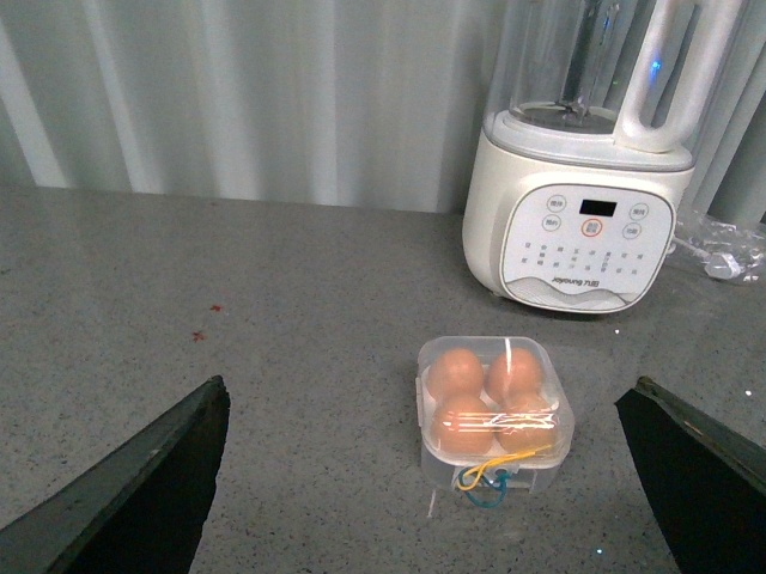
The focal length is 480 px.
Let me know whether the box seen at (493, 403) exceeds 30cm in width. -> No
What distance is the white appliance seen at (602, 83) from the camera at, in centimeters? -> 49.4
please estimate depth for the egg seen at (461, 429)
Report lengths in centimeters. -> 30.6
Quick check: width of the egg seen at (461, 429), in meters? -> 0.037
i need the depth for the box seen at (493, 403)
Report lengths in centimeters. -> 34.2
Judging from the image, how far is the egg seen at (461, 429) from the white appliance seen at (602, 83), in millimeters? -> 403
